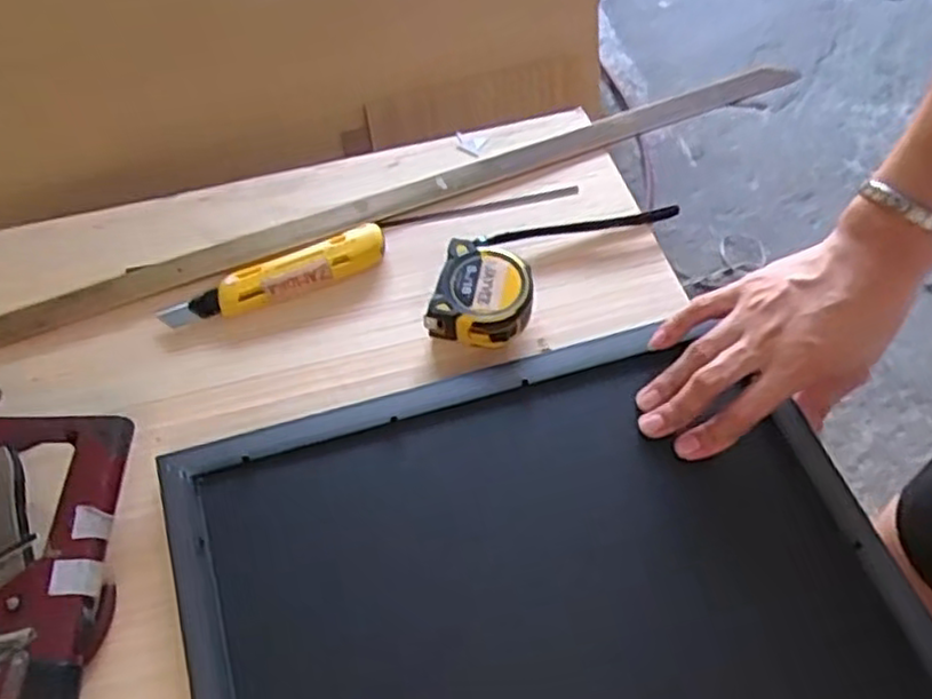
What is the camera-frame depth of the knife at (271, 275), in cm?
56.4
